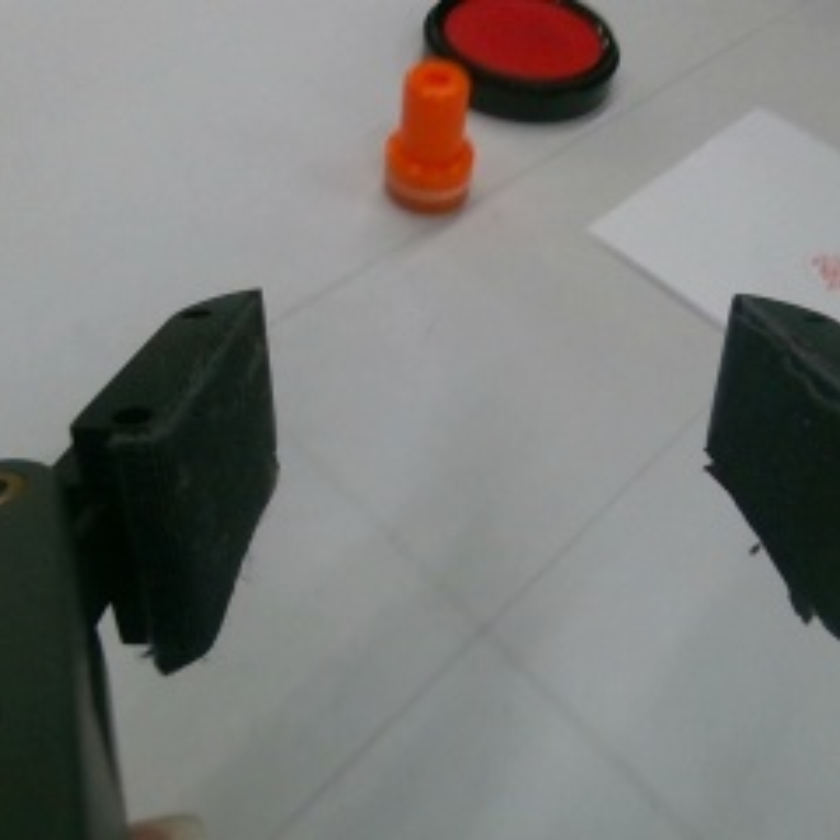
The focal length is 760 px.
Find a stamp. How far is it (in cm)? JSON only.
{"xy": [428, 145], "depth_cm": 20.7}
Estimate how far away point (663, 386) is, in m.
0.195
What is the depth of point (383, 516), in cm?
16.5
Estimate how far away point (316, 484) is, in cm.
16.7
